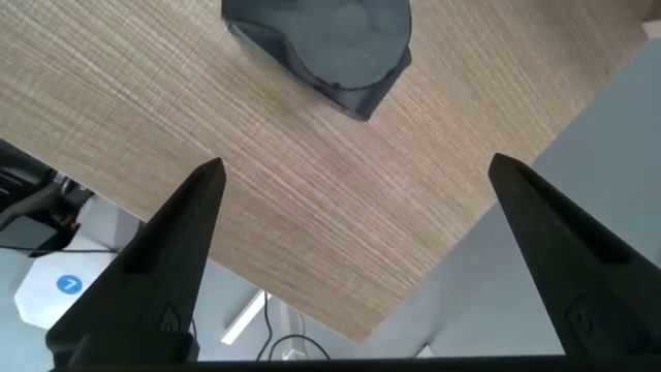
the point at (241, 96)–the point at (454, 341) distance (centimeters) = 153.4
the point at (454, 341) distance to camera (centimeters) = 143.4
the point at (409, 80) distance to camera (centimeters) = 22.9
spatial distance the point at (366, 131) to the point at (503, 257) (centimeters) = 132.7
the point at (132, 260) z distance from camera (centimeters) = 7.7
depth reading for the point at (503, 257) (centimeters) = 134.1
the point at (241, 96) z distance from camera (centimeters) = 21.2
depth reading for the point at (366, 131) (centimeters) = 23.7
